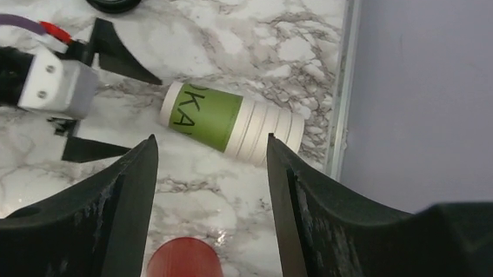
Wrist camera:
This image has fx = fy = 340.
1. Teleop check — nudging the hand 52 mm forward, would it still be short of the red cup? (yes/no)
No.
2. For alignment with the red cup, is a rightward move of the end effector required? (yes/no)
No.
